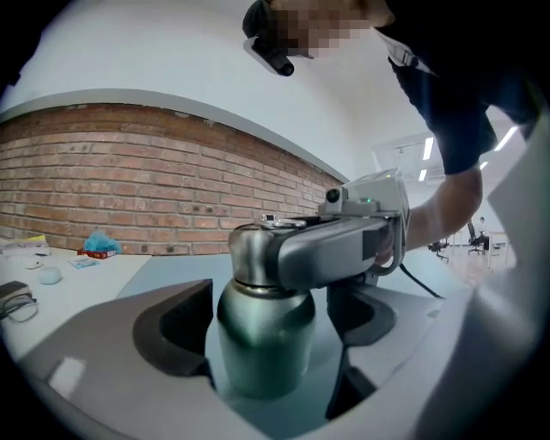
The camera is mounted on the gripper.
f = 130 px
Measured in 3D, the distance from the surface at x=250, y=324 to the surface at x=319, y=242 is 8 centimeters.
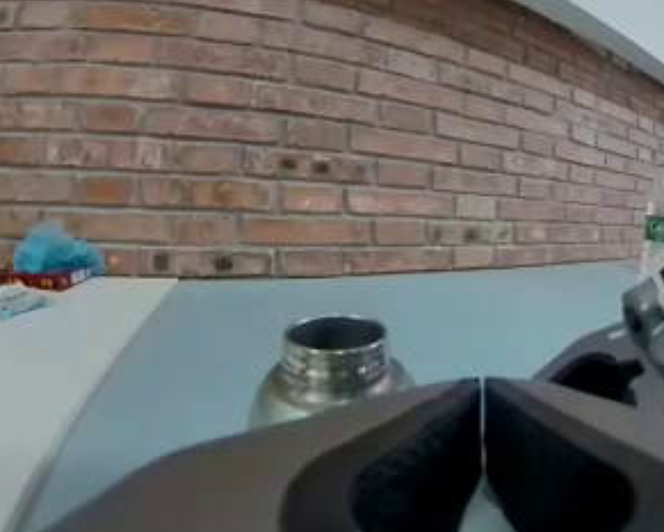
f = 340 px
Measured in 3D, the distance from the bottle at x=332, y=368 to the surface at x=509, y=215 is 72 centimeters.
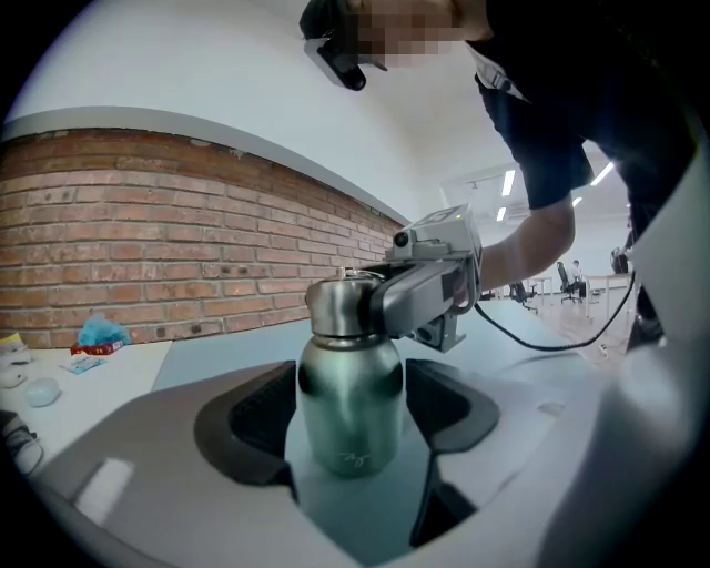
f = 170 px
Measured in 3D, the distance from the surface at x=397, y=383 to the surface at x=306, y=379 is 5 centimeters.
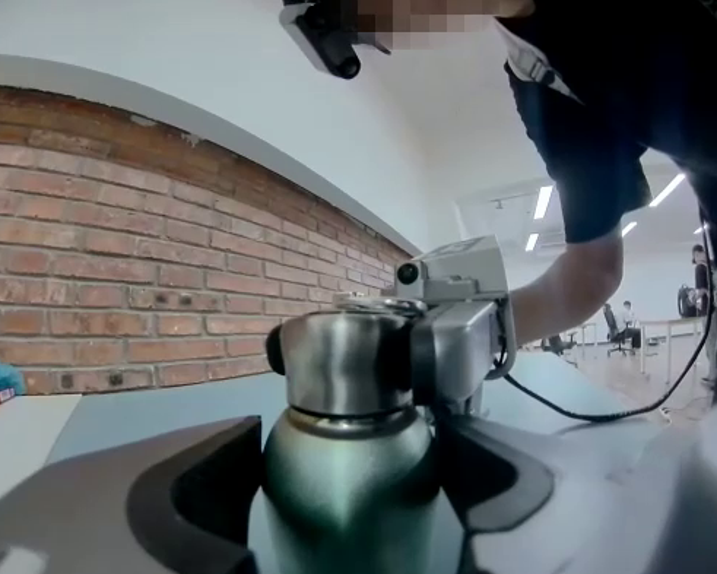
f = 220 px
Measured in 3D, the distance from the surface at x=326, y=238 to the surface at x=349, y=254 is 15 centimeters.
